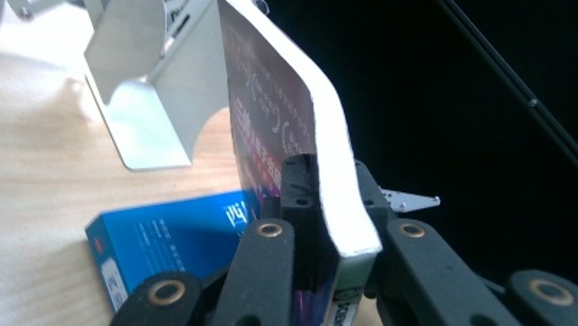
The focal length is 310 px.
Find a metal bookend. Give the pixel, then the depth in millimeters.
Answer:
(156, 84), 421 millimeters

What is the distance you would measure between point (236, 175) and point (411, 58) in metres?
0.974

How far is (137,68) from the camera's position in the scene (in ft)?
0.954

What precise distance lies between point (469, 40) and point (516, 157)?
408 millimetres

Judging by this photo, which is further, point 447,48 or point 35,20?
point 447,48

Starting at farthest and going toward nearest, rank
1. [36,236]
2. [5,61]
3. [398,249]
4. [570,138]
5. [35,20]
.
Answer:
[570,138] → [35,20] → [5,61] → [36,236] → [398,249]

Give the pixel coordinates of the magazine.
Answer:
[271, 114]

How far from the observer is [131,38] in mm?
293

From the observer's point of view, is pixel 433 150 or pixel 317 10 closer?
pixel 433 150

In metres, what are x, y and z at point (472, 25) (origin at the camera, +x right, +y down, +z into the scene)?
(0.600, -0.452, 1.016)

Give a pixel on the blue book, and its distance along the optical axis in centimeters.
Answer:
(168,231), 26.8 centimeters

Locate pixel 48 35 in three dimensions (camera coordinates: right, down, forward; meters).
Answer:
(-0.270, -0.143, 0.346)

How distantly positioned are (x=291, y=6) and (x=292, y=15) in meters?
0.042

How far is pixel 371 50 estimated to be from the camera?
4.125 ft

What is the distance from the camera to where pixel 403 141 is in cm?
117.0

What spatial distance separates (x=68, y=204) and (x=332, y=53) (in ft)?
4.196

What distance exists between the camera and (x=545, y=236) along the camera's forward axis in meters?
0.932

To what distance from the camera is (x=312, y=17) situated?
1.426 metres

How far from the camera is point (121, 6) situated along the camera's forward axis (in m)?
0.297

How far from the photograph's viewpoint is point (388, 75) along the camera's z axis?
1210 millimetres
